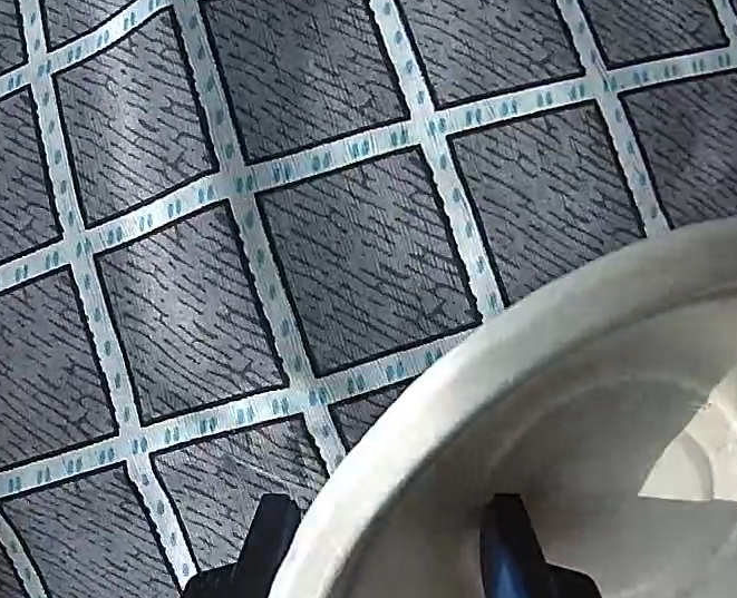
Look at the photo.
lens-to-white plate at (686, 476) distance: 5 inches.
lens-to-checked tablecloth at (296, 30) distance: 5 inches.
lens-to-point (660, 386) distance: 4 inches.
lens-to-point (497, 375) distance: 3 inches.
